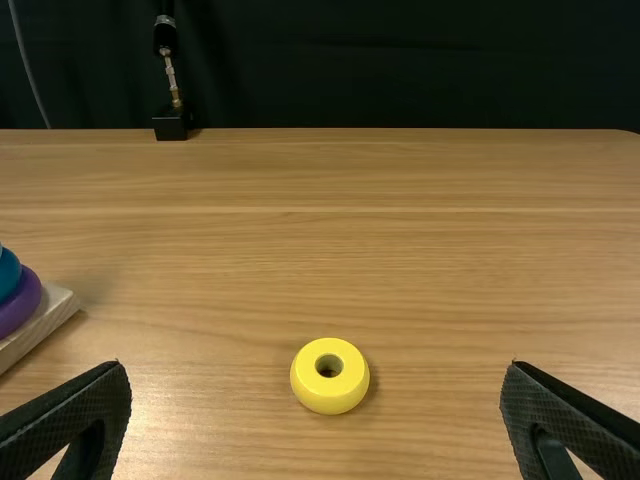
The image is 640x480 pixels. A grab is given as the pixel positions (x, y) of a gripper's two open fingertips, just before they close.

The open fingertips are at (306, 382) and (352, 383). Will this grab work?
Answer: No

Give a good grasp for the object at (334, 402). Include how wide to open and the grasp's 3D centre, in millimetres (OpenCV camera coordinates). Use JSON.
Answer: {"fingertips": [[274, 380], [384, 385]], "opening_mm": 70, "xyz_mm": [10, 90, 247]}

